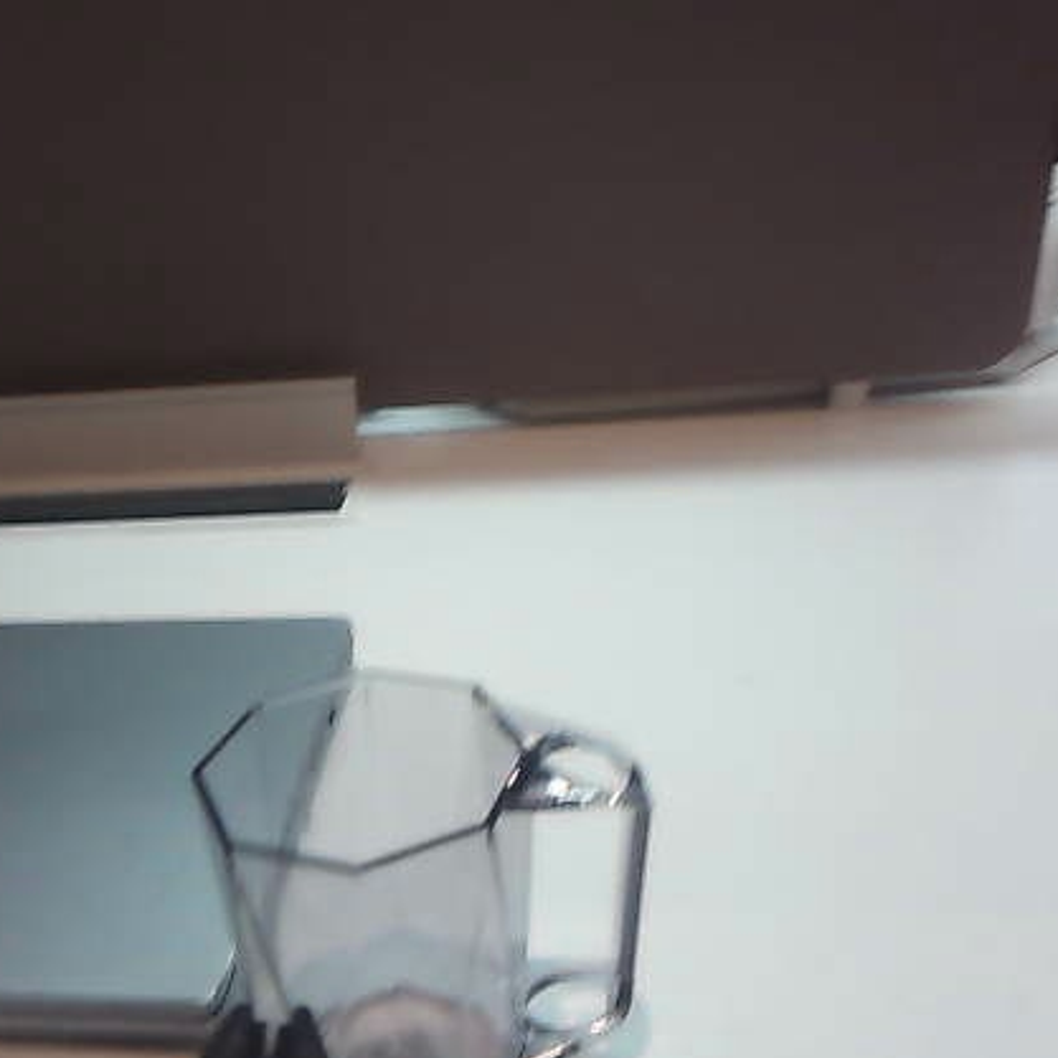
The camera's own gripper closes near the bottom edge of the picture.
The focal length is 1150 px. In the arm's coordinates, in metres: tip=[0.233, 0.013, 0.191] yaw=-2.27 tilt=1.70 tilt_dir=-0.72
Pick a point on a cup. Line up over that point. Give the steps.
Cup: pixel (381, 889)
Going straight down, the gripper lands: below the picture
Gap right in the picture ≈ -0.001 m
Gap up in the picture ≈ 0.130 m
Picture right, in the arm's axes = (cos(yaw), sin(yaw)) = (cos(-2.27), sin(-2.27)) = (-0.644, -0.765)
Picture up, in the arm's axes = (-sin(yaw), cos(yaw)) = (0.765, -0.644)
Move = gap right × picture right + gap up × picture up = -0.001 × (-0.644, -0.765) + 0.130 × (0.765, -0.644) = (0.100, -0.083) m
Target = tip + move = (0.233, 0.013) + (0.100, -0.083) = (0.333, -0.070) m
Length of the move = √(0.100² + (-0.083)²) = 0.130 m
Already lined up (within 0.02 m)? 0.130 ≥ 0.02, so no
